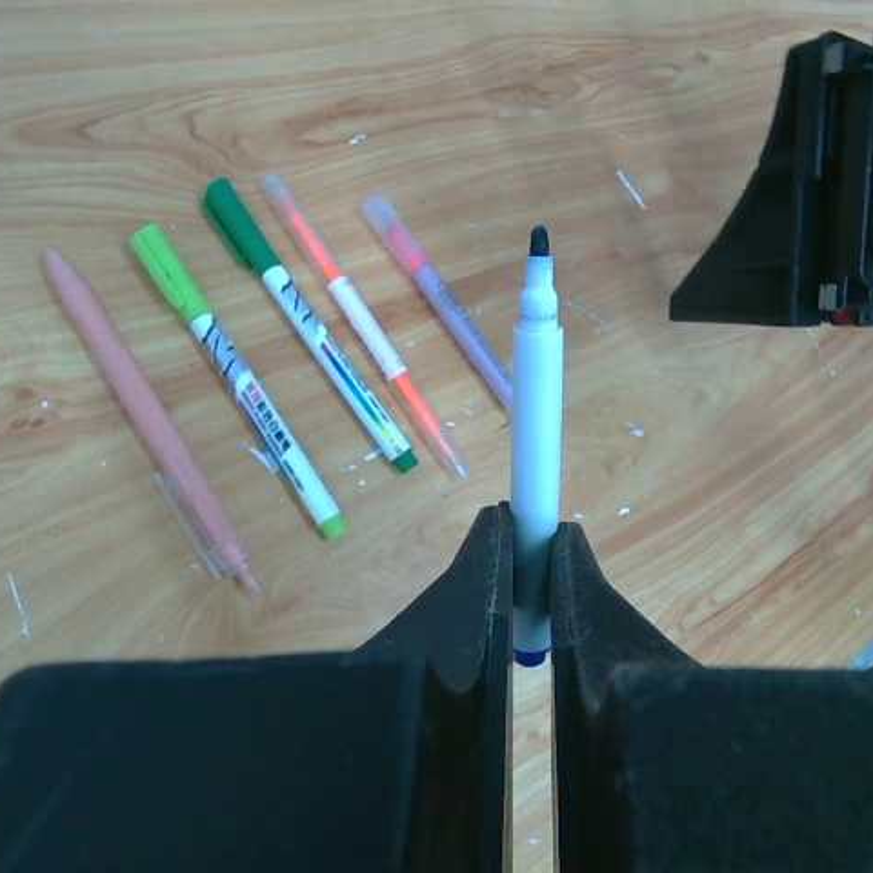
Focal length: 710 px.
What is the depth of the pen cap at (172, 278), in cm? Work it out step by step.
Physical span ≈ 3.9 cm
Opposite edges: (140, 229), (197, 316)
Apparent span = √((197 - 140)² + (316 - 229)²) = 104 px
Distance from the camera = focal length × physical span / apparent span = 710 × 3.9 / 104 = 26.6 cm
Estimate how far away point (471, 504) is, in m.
0.314
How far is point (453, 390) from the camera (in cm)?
32.4
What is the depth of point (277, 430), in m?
0.274
